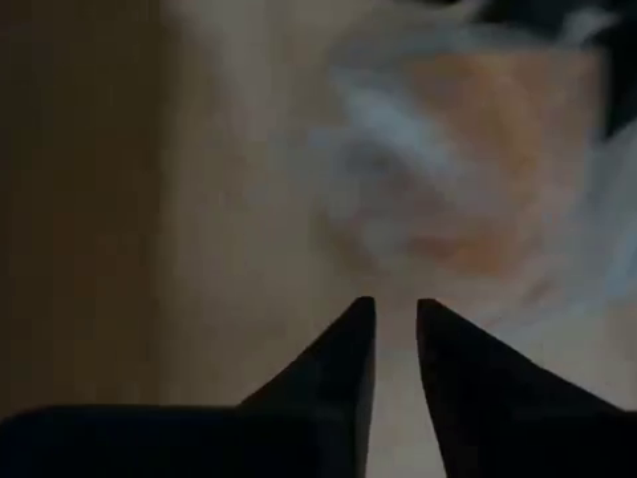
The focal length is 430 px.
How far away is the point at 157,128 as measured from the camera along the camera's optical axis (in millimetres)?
251

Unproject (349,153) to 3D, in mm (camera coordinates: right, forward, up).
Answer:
(18, 244, 49)

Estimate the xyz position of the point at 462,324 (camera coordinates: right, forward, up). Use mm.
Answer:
(29, 85, -17)

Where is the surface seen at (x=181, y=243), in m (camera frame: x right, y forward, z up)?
(-0.075, 0.242, -0.003)

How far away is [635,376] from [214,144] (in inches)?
10.59

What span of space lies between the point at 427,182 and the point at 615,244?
0.373 feet

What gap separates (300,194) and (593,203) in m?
0.17

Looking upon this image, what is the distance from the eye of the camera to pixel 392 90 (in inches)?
9.78

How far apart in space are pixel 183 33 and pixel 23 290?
0.552 feet

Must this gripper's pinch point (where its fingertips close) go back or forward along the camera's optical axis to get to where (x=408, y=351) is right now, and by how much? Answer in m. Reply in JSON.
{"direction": "forward", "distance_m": 0.120}

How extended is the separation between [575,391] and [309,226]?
0.19 meters

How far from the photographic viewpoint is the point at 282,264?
23.7cm

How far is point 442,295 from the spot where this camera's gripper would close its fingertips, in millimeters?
133

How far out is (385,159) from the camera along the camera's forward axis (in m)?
0.24

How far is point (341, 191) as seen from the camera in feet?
0.79

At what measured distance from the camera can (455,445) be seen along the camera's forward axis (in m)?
0.08

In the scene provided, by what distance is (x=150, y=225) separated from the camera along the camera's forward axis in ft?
0.80

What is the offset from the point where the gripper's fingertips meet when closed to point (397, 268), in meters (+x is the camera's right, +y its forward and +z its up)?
(0.025, 0.126, 0.004)

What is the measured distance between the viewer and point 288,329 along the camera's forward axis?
232mm

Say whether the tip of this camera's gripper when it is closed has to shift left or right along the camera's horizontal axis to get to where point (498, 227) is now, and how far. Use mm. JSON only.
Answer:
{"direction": "right", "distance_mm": 83}

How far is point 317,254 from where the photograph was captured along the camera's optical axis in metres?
0.24

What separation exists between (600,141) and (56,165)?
0.31 meters
